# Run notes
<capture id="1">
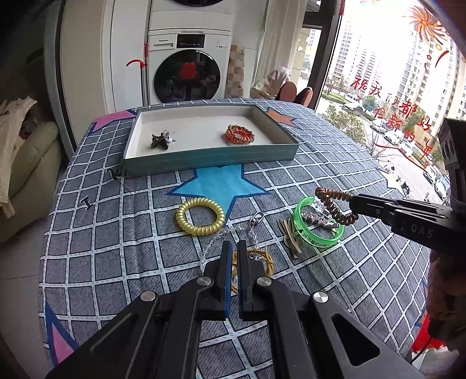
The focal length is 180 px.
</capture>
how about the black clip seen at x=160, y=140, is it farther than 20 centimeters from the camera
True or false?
true
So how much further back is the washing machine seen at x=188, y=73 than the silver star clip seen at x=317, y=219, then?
Around 79.3 centimeters, I think.
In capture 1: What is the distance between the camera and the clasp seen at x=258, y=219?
22.0 centimeters, roughly.
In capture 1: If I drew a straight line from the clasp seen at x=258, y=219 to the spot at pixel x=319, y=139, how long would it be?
Around 33.7 centimeters, point to point.
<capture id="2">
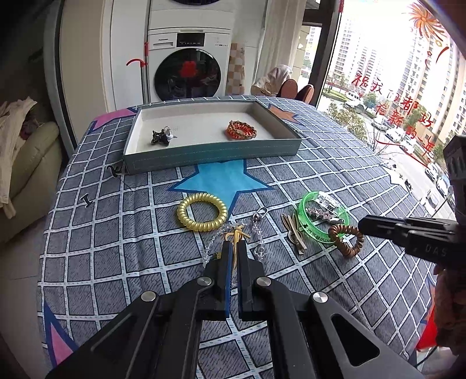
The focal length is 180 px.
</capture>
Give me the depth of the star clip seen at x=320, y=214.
Depth: 21.5 centimeters.
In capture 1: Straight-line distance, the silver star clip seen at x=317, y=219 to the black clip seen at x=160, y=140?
Best guess: 28.0 centimeters.
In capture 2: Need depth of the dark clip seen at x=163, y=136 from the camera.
Maybe 28.1 centimeters.
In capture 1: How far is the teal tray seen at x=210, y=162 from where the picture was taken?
26.7 centimeters, roughly.
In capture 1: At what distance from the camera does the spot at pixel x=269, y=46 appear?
Looks like 94.2 centimeters.
